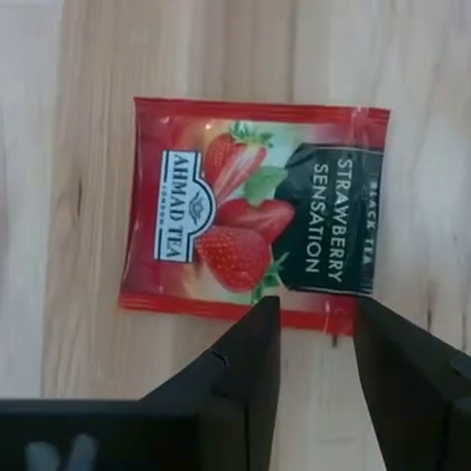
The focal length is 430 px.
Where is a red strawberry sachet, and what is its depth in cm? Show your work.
Pixel: (254, 215)
Opposite edges: (133, 203), (377, 222)
Apparent span = √((377 − 133)² + (222 − 203)²) = 245 px
Actual span ≈ 7.4 cm
Depth = focal length × actual span ÷ apparent span = 430 × 7.4 ÷ 245 = 13.0 cm
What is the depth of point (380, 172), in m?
0.124
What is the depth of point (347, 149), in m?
0.124
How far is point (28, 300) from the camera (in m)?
0.137
